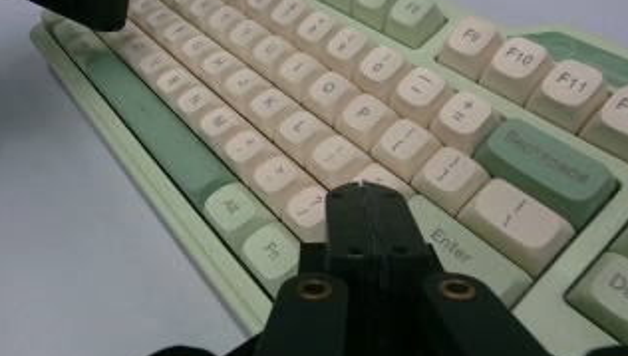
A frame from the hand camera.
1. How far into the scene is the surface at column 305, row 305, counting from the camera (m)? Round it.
The surface at column 305, row 305 sits about 0.06 m away.
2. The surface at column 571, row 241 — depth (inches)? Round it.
5 in from the camera.
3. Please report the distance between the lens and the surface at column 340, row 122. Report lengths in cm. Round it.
Depth: 16 cm.
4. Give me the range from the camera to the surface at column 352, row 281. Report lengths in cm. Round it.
About 7 cm from the camera.
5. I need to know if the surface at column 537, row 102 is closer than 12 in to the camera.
yep
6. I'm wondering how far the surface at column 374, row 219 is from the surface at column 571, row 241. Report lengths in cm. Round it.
The distance is about 7 cm.
